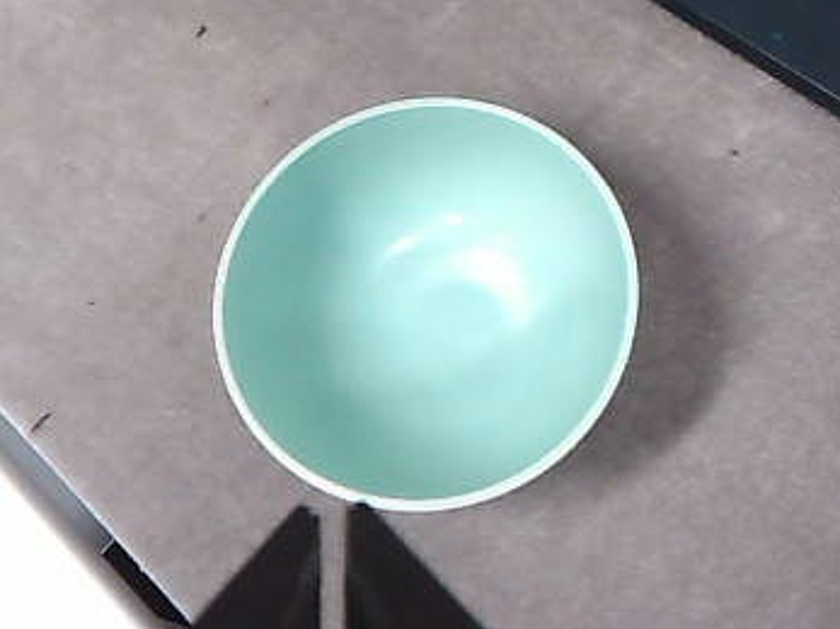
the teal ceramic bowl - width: 11.7 cm
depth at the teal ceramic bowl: 35.6 cm
